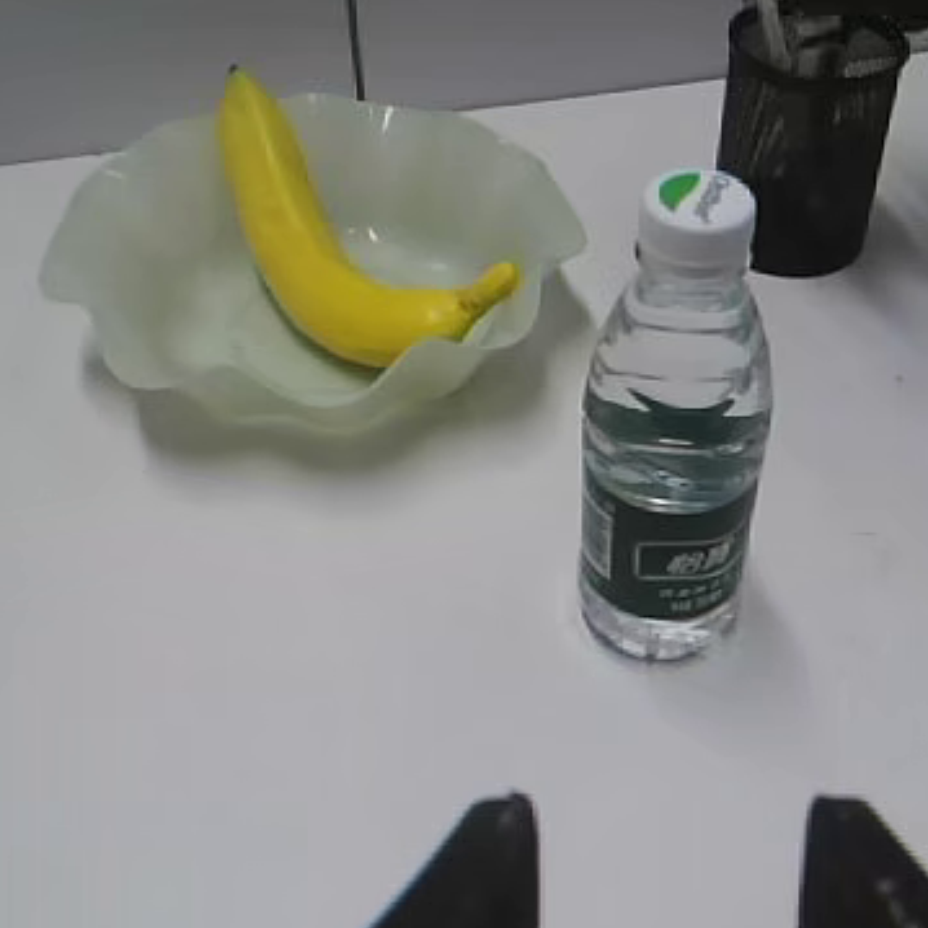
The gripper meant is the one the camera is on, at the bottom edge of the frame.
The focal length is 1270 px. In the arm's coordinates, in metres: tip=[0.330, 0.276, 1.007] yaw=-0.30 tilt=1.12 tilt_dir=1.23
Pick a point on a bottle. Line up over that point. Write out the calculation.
Bottle: pixel (675, 453)
Where the gripper would land: below the picture
Error right in the picture ≈ 0.018 m
Error up in the picture ≈ 0.219 m
Picture right, in the arm's axes = (cos(yaw), sin(yaw)) = (cos(-0.30), sin(-0.30)) = (0.955, -0.296)
Picture up, in the arm's axes = (-sin(yaw), cos(yaw)) = (0.296, 0.955)
Move = error right · picture right + error up · picture up = 0.018 · (0.955, -0.296) + 0.219 · (0.296, 0.955) = (0.082, 0.204) m
New position = tip + move = (0.330, 0.276) + (0.082, 0.204) = (0.412, 0.480) m
Length of the move = √(0.082² + 0.204²) = 0.220 m
Lined up to begin with (within 0.02 m)? 0.220 ≥ 0.02, so no
